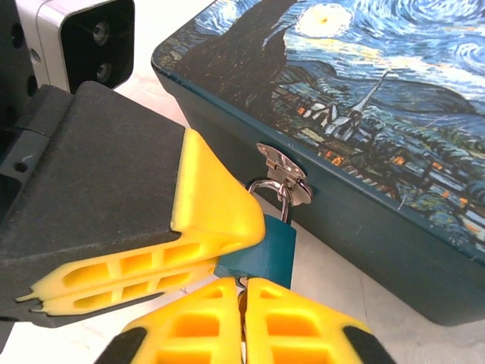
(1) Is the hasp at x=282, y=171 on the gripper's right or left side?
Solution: Right.
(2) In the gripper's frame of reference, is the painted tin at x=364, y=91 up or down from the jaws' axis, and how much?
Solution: Up: 6 centimetres.
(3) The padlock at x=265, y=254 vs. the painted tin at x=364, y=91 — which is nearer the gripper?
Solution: The padlock.
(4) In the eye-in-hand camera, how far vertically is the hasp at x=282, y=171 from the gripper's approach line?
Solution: Up: 3 centimetres.
